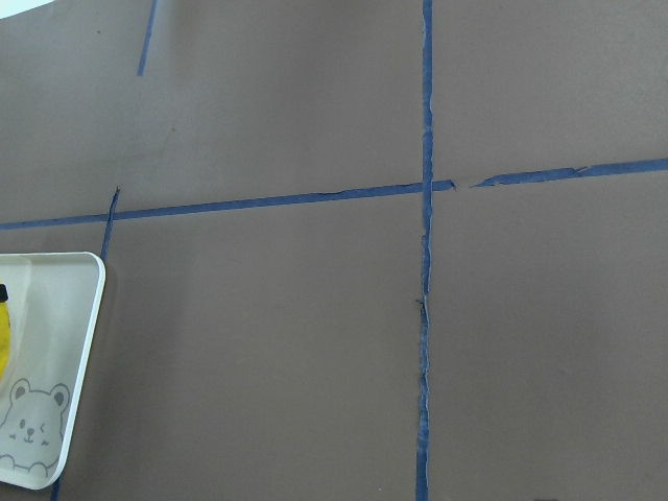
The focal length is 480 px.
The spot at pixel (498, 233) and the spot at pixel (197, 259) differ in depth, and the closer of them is the spot at pixel (498, 233).
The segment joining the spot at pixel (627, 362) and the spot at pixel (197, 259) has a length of 418 millimeters.
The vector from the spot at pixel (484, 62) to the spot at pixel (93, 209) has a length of 501 millimeters.
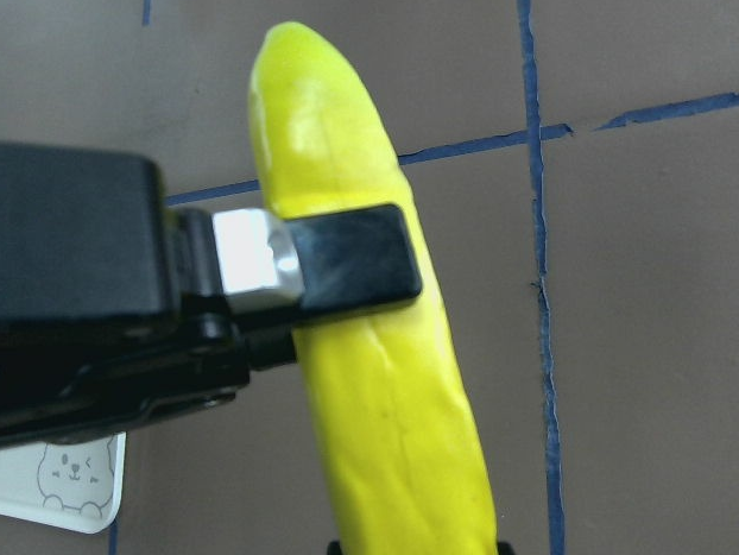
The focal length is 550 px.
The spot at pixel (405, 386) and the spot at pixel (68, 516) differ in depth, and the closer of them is the spot at pixel (405, 386).
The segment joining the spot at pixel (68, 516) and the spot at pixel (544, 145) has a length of 553 millimeters.
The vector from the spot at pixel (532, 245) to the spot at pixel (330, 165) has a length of 279 millimeters.
